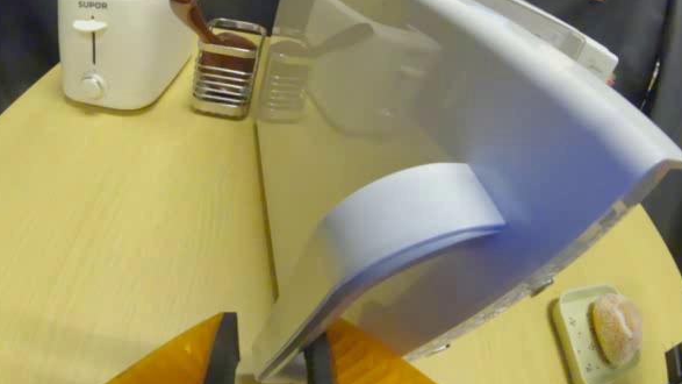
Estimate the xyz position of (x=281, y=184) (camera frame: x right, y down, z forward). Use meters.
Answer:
(-0.044, -0.006, 0.276)

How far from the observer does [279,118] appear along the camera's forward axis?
0.298 m

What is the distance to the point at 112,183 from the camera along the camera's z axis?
30.2cm

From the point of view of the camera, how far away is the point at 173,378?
9.1cm

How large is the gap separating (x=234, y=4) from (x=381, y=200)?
2.411 feet

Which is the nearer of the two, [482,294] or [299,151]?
[482,294]

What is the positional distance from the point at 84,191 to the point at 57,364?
7.27 inches

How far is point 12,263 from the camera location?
8.02 inches

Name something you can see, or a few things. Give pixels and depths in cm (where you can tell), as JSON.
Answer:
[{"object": "door", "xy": [457, 121], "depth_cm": 10.6}, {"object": "handle", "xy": [393, 232], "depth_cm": 8.6}, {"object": "tabletop", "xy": [73, 237], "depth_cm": 24.6}, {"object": "doughnut", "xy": [616, 325]}, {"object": "wire utensil rack", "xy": [224, 71]}, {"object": "toaster", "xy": [120, 42], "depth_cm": 30.1}]

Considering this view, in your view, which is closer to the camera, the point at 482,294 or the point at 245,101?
the point at 482,294

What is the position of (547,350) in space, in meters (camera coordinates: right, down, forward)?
(0.226, 0.189, 0.313)

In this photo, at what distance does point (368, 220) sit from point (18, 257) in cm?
29.1

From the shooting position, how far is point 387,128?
140 mm

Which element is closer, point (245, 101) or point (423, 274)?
point (423, 274)

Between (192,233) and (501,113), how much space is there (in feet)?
0.897

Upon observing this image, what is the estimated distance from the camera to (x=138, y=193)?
0.304 metres

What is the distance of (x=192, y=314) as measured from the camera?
243 millimetres

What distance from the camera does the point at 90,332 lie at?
0.200m
